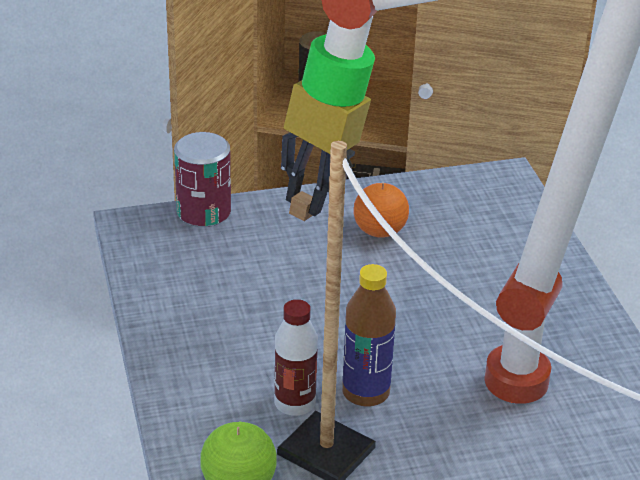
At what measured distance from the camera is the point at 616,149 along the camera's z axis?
3.408 meters

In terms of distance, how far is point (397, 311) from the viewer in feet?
5.874

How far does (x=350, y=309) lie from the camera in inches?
62.56

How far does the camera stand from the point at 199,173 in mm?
1863

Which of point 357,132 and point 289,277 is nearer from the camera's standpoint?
point 357,132

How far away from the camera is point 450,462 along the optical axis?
62.38 inches

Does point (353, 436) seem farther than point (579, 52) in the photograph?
No

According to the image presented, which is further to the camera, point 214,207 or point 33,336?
point 33,336

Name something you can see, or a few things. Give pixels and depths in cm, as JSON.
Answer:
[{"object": "can", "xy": [203, 179], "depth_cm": 186.9}, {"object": "cube", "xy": [301, 206], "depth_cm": 167.4}]

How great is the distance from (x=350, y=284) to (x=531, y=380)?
0.297 m

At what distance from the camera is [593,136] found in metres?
1.434

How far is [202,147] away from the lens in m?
1.877

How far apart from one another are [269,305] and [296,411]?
200 mm

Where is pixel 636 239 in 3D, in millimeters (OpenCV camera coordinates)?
(695, -1, 3123)

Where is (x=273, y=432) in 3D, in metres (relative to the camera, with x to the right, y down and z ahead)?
(-0.053, 0.219, 1.615)

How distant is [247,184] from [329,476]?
1399 mm

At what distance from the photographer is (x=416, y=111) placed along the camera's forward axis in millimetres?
2719

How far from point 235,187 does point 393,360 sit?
3.836ft
